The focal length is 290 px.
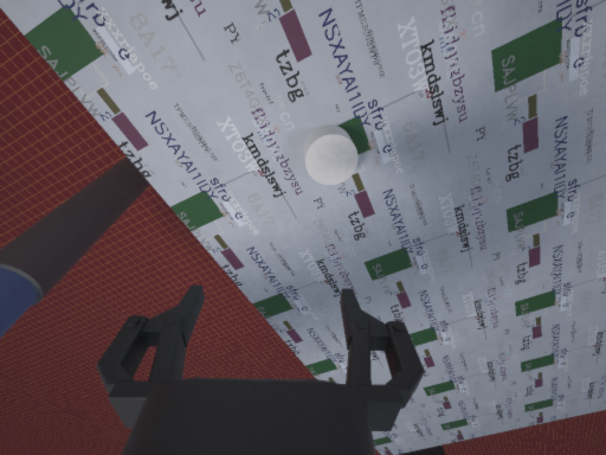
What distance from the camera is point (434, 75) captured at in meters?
0.309

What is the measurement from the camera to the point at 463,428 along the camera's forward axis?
792 mm

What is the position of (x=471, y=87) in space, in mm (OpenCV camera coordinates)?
(184, -153, 317)

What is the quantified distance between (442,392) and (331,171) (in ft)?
2.118

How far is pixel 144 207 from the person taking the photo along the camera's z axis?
107.1 centimetres

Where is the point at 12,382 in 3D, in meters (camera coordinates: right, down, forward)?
(-1.666, 0.886, 1.664)

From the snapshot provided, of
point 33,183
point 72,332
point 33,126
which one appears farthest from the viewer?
point 72,332

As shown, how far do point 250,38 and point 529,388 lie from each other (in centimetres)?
90.4

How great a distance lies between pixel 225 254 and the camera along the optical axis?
433 millimetres

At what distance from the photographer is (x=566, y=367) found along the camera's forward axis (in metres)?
0.639

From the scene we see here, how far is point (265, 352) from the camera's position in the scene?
5.210ft

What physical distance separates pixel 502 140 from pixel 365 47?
0.663 feet

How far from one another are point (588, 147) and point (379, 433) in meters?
0.801

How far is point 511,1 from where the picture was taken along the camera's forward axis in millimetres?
276

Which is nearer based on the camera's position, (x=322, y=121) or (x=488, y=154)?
(x=322, y=121)

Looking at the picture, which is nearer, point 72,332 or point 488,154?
point 488,154

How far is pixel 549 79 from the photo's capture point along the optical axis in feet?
1.035
